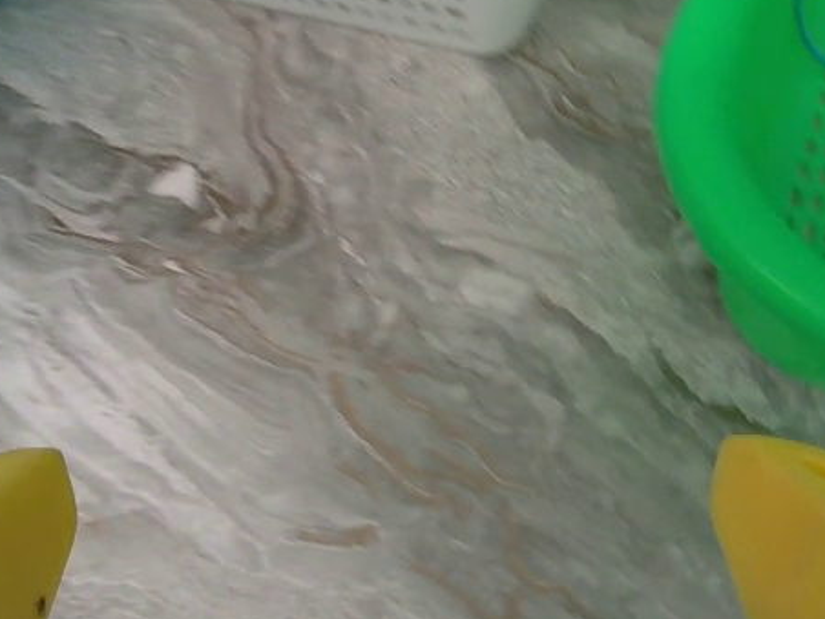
Question: Operator question: is the bright green perforated plastic basket at (721, 168) on the right of the gripper? Reply YES or NO.
Answer: YES

Question: The bright green perforated plastic basket at (721, 168) — how far ahead of the fingertips along the approach axis (millimeters)? Reply in plain English.
Answer: Along the tool axis, the bright green perforated plastic basket at (721, 168) sits beyond the tool tip by 66 mm.

